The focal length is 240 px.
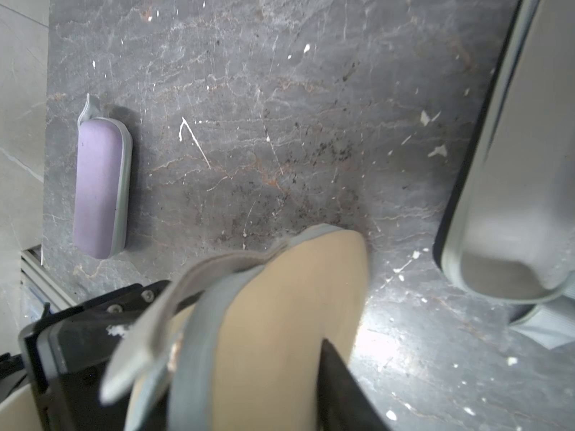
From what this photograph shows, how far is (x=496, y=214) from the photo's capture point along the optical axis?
177 millimetres

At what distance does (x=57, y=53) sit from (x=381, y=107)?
513 mm

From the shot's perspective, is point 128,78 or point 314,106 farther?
point 128,78

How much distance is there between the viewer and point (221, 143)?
0.256 meters

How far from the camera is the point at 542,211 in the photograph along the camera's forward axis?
0.169 metres

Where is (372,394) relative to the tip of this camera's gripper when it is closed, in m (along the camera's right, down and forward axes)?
(0.081, 0.096, 0.124)

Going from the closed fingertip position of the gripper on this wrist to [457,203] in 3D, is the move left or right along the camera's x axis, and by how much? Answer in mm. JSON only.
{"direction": "right", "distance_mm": 102}

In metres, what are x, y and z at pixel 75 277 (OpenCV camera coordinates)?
(-0.386, 0.104, 0.405)

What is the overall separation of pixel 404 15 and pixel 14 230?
0.746 meters

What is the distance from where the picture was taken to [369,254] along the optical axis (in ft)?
0.687

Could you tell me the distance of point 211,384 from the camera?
0.060m

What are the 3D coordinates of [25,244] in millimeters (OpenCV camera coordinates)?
(-586, 60, 487)

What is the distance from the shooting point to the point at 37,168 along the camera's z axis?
466mm

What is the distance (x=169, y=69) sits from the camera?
27.5cm

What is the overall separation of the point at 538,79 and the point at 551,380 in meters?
0.181

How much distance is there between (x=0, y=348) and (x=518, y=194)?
94.3 cm

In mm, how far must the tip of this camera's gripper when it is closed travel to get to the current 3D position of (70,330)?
93

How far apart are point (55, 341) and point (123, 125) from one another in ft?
0.918

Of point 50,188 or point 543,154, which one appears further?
point 50,188

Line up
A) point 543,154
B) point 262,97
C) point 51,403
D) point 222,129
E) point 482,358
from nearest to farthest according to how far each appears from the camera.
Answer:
point 51,403 → point 543,154 → point 482,358 → point 262,97 → point 222,129

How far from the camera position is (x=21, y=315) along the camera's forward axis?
50.9 cm

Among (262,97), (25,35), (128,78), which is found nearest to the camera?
(262,97)

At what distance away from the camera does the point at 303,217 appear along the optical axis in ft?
0.751

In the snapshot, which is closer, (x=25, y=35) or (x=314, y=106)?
(x=314, y=106)

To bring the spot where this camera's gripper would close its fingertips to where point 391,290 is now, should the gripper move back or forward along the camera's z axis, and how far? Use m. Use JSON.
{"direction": "forward", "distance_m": 0.111}

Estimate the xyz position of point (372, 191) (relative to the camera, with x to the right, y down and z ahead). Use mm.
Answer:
(68, -18, 205)

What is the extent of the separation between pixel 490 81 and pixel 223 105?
0.218 metres
